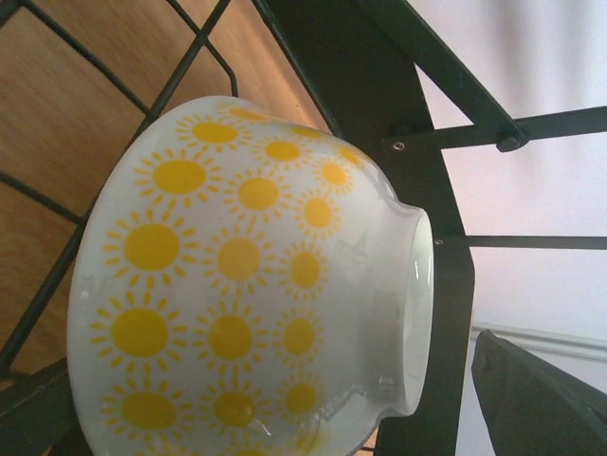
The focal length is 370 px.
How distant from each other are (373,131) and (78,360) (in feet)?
0.494

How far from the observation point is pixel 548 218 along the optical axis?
0.426 m

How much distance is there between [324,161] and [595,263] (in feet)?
1.717

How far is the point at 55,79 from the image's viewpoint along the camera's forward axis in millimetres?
104

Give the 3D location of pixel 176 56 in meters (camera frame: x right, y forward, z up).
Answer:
(-0.046, 0.136, 0.062)

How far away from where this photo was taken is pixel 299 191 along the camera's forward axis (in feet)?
0.232

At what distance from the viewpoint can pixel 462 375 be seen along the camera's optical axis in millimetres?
248

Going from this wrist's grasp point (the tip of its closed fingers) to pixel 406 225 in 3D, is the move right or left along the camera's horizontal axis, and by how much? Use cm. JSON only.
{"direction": "right", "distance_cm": 2.1}

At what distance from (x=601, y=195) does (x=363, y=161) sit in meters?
0.411

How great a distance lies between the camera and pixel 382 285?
70 millimetres

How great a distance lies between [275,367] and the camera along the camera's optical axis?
0.065 metres

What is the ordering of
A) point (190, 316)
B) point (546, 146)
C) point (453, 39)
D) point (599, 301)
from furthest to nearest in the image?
1. point (599, 301)
2. point (546, 146)
3. point (453, 39)
4. point (190, 316)

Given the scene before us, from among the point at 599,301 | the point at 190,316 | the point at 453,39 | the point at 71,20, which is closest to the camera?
the point at 190,316

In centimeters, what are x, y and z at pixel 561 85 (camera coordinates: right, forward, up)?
(21.9, 30.9, 11.7)

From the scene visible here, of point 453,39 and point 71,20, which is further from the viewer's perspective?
point 453,39

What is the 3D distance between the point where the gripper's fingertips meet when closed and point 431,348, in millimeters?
200

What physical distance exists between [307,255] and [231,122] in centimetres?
3.5

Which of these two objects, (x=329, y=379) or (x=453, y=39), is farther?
(x=453, y=39)

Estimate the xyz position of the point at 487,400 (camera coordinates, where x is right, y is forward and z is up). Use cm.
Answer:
(4.4, 8.6, -4.1)

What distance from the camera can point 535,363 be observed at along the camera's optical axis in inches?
2.86

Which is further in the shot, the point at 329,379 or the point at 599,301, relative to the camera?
the point at 599,301

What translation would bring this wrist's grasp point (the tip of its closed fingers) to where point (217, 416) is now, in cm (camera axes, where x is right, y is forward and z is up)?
(-1.5, -3.0, 0.0)

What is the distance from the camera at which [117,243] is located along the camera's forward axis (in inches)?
2.50

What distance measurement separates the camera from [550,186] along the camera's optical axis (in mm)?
391

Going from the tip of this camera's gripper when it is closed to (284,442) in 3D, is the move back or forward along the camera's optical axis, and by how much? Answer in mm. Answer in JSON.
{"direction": "back", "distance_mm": 26}
